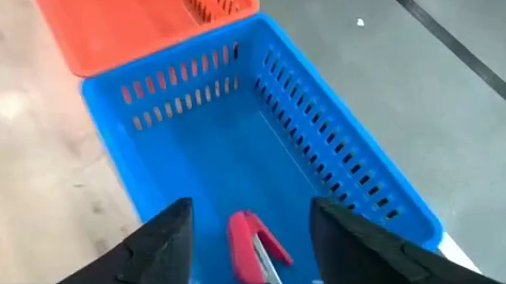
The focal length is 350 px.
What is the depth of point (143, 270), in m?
0.062
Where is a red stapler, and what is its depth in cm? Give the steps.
Position in the image: (251, 249)
Opposite edges: (234, 270), (274, 238)
Span in the image = √((274 − 234)² + (270 − 238)²) = 51 px
Actual span ≈ 2.7 cm
Depth = focal length × actual span ÷ span in the image = 350 × 2.7 ÷ 51 = 18.5 cm
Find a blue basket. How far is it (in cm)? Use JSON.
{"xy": [344, 182], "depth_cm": 19.0}
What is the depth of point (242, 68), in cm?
22.4
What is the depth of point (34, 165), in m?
0.212
